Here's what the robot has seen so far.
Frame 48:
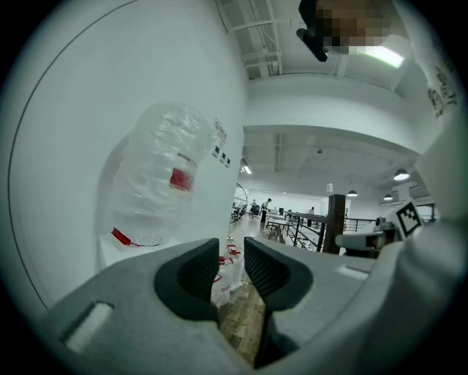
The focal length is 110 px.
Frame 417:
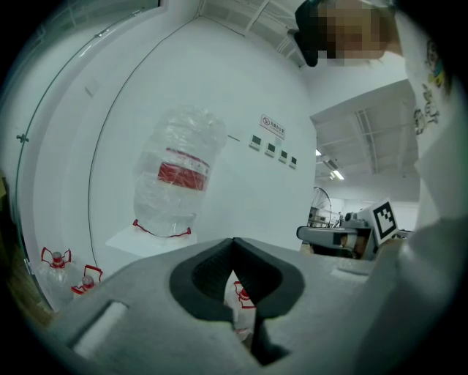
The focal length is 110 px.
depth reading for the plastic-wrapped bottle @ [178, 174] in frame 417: 0.30 metres
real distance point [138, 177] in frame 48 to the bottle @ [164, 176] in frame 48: 0.07 metres
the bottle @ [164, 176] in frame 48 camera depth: 0.26 metres
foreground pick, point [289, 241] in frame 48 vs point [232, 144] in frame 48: point [232, 144] in frame 48
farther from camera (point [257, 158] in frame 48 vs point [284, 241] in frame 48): point [257, 158] in frame 48
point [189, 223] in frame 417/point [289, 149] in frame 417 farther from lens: point [289, 149] in frame 417
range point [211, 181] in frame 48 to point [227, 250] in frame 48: 0.88 metres
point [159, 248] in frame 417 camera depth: 0.28 metres
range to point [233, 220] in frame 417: 0.64 metres
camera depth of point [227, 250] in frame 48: 1.22 metres
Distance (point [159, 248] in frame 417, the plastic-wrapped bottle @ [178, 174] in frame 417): 0.24 metres
